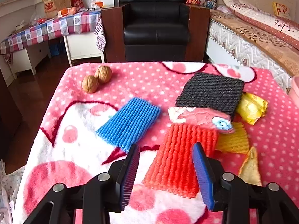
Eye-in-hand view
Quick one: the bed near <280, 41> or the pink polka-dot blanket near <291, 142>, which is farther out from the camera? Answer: The more distant is the bed.
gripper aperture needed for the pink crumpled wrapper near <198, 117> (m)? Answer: Somewhere near 0.023 m.
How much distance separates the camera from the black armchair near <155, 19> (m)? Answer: Around 1.386 m.
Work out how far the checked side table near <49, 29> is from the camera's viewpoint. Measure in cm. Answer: About 102.3 cm from the camera.
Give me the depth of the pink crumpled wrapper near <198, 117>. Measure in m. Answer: Approximately 0.198 m.
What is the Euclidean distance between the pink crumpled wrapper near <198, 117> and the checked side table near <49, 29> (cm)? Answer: That's roughly 154.6 cm.
